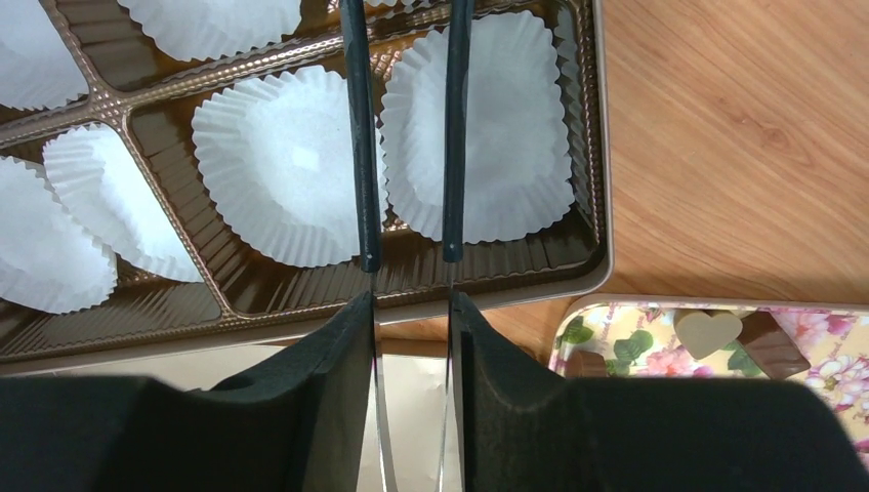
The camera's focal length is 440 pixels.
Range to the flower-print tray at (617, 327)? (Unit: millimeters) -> 235
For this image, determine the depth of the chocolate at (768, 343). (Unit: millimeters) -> 215
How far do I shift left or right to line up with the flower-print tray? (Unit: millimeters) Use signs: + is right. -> 106
